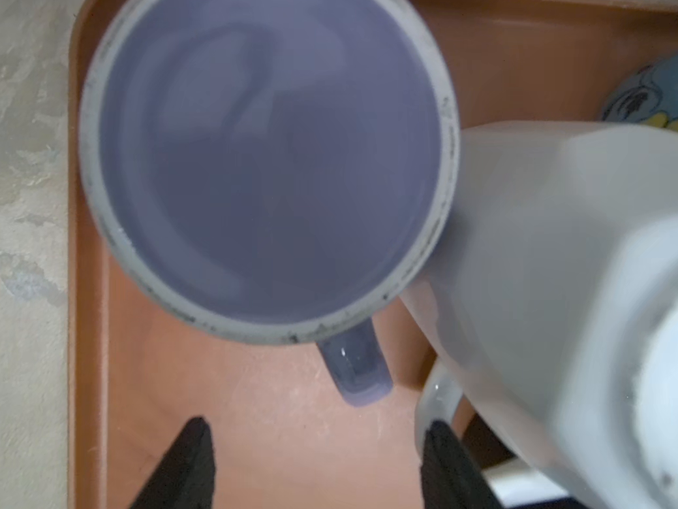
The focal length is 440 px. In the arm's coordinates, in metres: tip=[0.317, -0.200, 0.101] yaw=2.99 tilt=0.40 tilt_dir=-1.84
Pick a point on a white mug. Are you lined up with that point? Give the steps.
White mug: pixel (663, 307)
Where the gripper would land: (316, 314)
Gap right in the picture ≈ 0.047 m
Gap up in the picture ≈ 0.038 m
Picture right, in the arm's axes = (cos(yaw), sin(yaw)) = (cos(2.99), sin(2.99)) = (-0.989, 0.151)
Picture up, in the arm's axes = (-sin(yaw), cos(yaw)) = (-0.151, -0.989)
Move = gap right × picture right + gap up × picture up = 0.047 × (-0.989, 0.151) + 0.038 × (-0.151, -0.989) = (-0.052, -0.030) m
Target = tip + move = (0.317, -0.200) + (-0.052, -0.030) = (0.265, -0.230) m
Distance to move = √((-0.052)² + (-0.030)²) = 0.060 m
Lined up (within 0.02 m)? 0.060 ≥ 0.02, so no
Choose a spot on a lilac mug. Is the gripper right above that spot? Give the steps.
Lilac mug: pixel (271, 131)
Where the gripper would land: (316, 314)
Gap right in the picture ≈ -0.012 m
Gap up in the picture ≈ 0.063 m
Picture right, in the arm's axes = (cos(yaw), sin(yaw)) = (cos(2.99), sin(2.99)) = (-0.989, 0.151)
Picture up, in the arm's axes = (-sin(yaw), cos(yaw)) = (-0.151, -0.989)
Move = gap right × picture right + gap up × picture up = -0.012 × (-0.989, 0.151) + 0.063 × (-0.151, -0.989) = (0.002, -0.064) m
Target = tip + move = (0.317, -0.200) + (0.002, -0.064) = (0.319, -0.264) m
Distance to move = √(0.002² + (-0.064)²) = 0.064 m
Lined up (within 0.02 m)? 0.064 ≥ 0.02, so no
